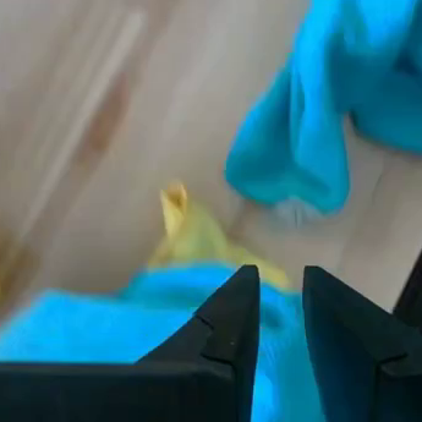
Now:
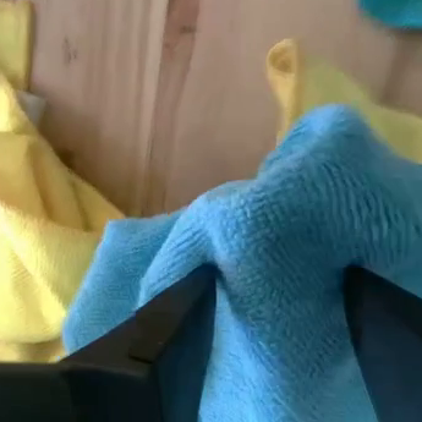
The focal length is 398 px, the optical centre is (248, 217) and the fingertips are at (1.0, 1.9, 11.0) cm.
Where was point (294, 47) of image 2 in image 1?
[184, 191]
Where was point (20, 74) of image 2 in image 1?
out of view
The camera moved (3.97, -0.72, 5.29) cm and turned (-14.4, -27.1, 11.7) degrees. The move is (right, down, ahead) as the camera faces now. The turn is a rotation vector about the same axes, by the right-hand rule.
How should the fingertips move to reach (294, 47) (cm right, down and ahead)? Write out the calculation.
In image 1: (184, 191)
Lens distortion: small
Without the rotation = (184, 191) rotated by (14.4, 27.1, -11.7) degrees = (363, 77)
Parallax in x = 363 - 294 = 69 px
Pixels from centre = 363 - 248 = 115 px
Depth = (focal length × move right - pixels from centre × move ahead) / parallax = (398 × 3.97 - 115 × 5.29) / 69 = (1580.06 - 608.35) / 69 = 971.71 / 69 = 14.1 cm
Right of the camera = (x - centre x) × depth / focal length = (294 - 248) × 14.1 / 398 = 1.6 cm
Down from the camera = (y - centre y) × depth / focal length = (47 - 217) × 14.1 / 398 = -6.0 cm
From the fingertips = (right, down, depth) - fingertips = (1.6, -6.0, 14.1) - (1.0, 1.9, 11.0) = (0.6, -7.9, 3.1) cm
Is that point where the fingertips would close? no
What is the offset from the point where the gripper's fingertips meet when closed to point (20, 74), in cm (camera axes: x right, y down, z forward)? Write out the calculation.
In image 1: out of view, so can't triangulate
Estimated depth ≈ 20.4 cm
Right of the camera ≈ -11.9 cm
Down from the camera ≈ -7.5 cm
From the fingertips = (right, down, depth) - fingertips = (-11.9, -7.5, 20.4) - (1.0, 1.9, 11.0) = (-12.9, -9.4, 9.4) cm
Is that point where the fingertips would close? no
